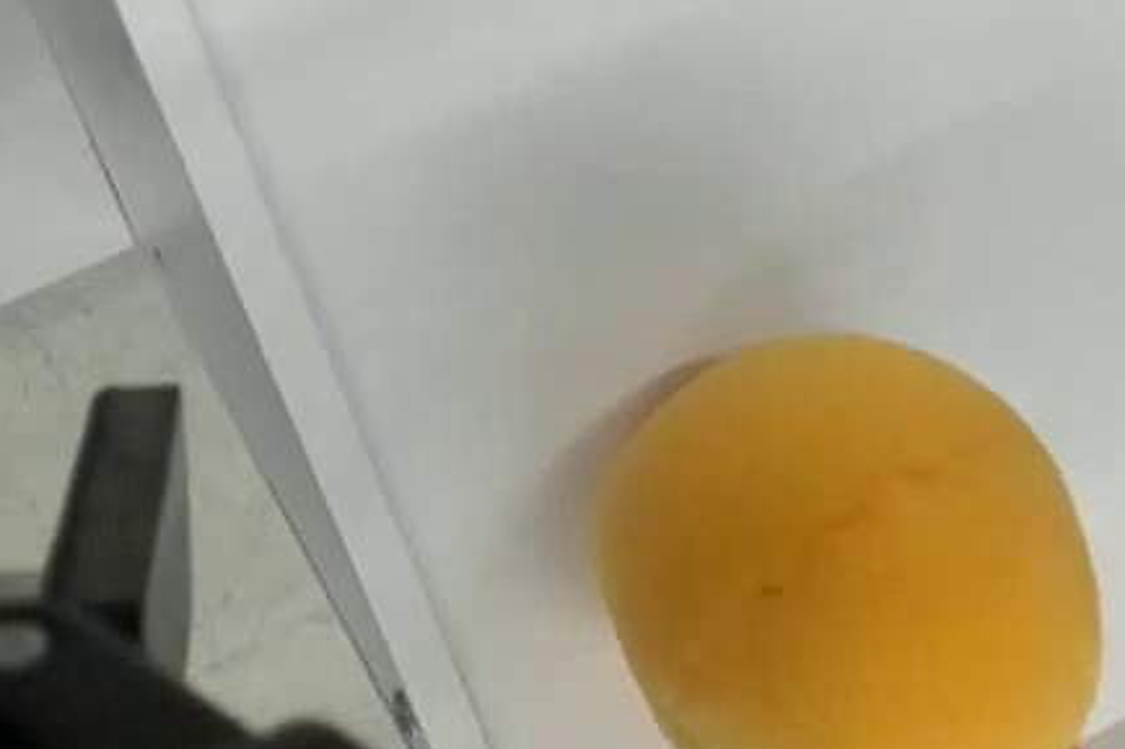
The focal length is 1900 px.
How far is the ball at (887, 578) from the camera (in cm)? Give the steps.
Actual span ~ 6.1 cm
Edge pixels: (642, 692), (1068, 495)
Span in pixels = sqrt((1068 - 642)**2 + (692 - 495)**2) = 469 px
Distance from the camera = focal length * actual span / span in pixels = 1900 * 6.1 / 469 = 24.7 cm
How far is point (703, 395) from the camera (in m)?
0.265
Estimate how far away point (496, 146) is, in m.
0.266
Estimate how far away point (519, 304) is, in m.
0.275
